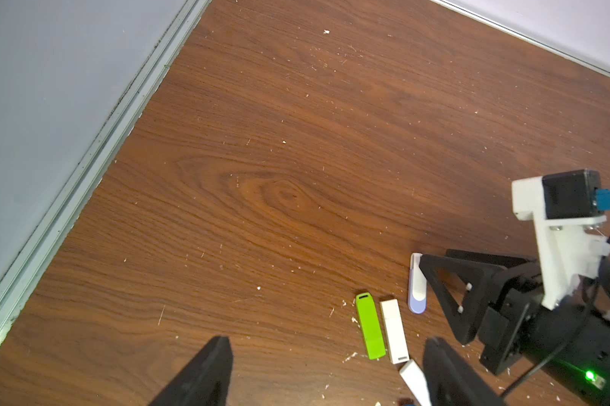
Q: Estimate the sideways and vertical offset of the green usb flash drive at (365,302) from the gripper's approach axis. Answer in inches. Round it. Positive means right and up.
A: 1, -5
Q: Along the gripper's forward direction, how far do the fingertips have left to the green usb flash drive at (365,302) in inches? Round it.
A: 5
